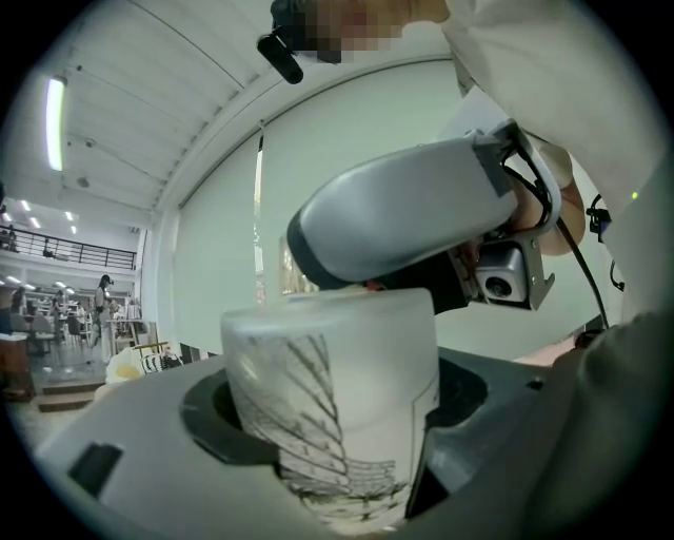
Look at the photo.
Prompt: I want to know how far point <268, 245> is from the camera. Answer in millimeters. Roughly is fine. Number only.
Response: 864

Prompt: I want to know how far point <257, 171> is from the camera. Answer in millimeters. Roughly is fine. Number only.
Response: 1027

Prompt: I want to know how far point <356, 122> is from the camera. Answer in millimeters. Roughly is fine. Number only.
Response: 767

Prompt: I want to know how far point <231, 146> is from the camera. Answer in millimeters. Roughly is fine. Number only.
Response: 1242

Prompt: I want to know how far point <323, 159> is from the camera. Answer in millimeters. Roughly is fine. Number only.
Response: 806

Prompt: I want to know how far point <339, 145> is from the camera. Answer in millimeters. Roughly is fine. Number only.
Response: 782

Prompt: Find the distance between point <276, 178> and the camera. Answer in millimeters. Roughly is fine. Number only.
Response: 928

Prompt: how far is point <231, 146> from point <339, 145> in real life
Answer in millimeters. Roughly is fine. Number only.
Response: 1360

